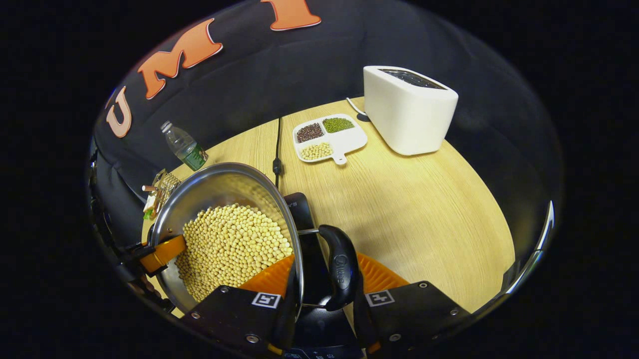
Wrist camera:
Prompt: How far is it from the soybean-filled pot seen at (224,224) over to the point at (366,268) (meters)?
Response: 0.205

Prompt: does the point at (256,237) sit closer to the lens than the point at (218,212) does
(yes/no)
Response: Yes.

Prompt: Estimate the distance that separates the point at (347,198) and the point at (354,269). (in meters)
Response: 0.139

